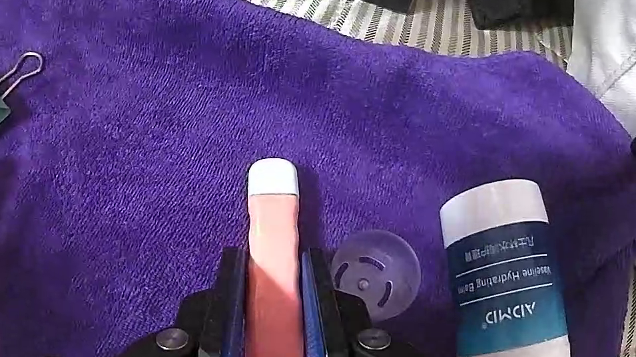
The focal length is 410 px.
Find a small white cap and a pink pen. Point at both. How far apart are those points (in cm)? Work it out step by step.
Small white cap: pixel (273, 173), depth ≈ 13.1 cm
Pink pen: pixel (273, 302), depth ≈ 11.2 cm
Gap in the image plane ≈ 3.6 cm
Depth gap = 13.1 − 11.2 = 1.9 cm
Distance = √(gap in the image plane² + depth gap²) = √(3.6² + 1.9²) = 4.1 cm
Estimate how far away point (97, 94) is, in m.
0.16
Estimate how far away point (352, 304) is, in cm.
9.6
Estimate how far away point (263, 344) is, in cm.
10.7
